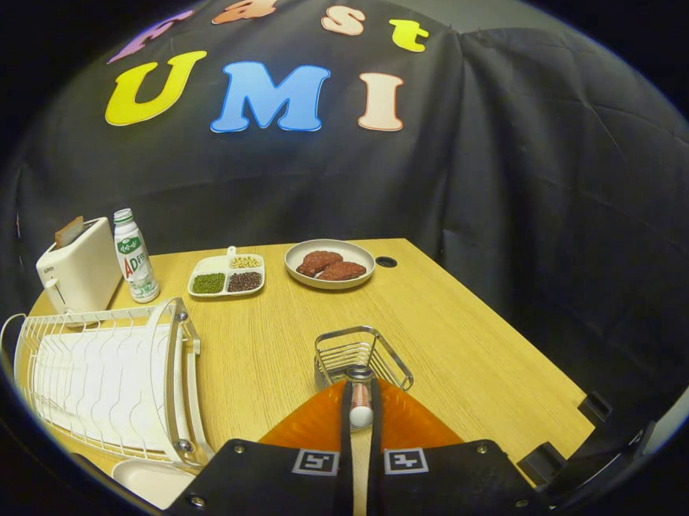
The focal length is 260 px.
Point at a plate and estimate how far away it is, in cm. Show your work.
Pixel: (353, 253)
Edges: (285, 264), (375, 264)
Span in pixels = 375 - 285 = 90 px
Actual span ≈ 19.9 cm
Depth = focal length * actual span / span in pixels = 260 * 19.9 / 90 = 57.5 cm
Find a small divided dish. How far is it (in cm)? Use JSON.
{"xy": [217, 265], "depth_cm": 49.8}
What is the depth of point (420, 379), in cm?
31.3
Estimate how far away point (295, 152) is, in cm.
69.8
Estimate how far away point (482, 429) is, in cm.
23.7
